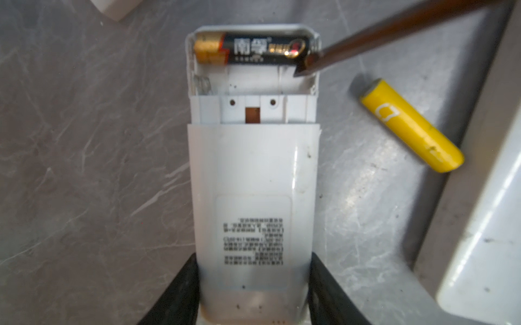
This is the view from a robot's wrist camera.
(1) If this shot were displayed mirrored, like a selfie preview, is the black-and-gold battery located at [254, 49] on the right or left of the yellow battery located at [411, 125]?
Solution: right
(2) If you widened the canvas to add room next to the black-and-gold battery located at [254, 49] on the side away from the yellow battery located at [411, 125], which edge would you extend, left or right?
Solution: left
